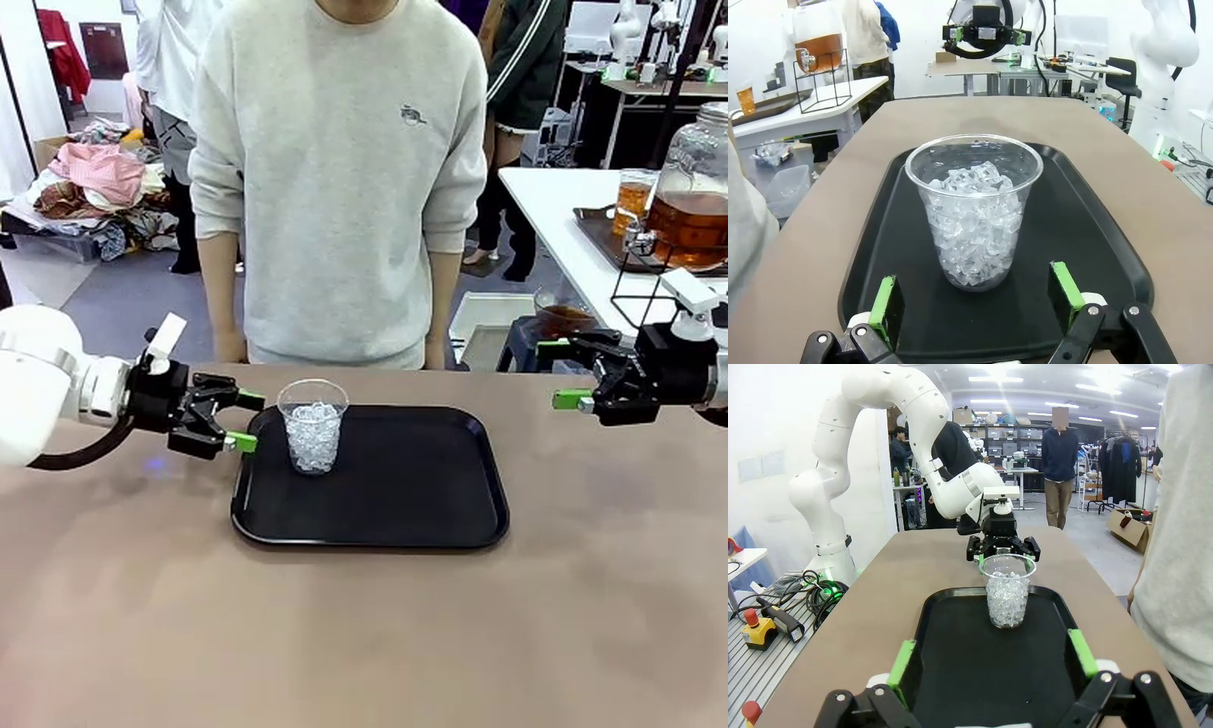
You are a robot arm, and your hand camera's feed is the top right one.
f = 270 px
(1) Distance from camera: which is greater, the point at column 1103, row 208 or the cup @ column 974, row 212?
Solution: point at column 1103, row 208
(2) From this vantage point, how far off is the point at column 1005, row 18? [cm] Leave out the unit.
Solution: 49.6
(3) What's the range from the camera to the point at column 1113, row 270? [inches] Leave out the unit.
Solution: 9.2
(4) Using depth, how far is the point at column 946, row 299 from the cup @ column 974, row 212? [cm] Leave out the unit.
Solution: 9.3
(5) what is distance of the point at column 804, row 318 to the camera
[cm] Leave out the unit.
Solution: 19.1
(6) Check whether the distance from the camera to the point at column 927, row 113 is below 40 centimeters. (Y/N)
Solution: N
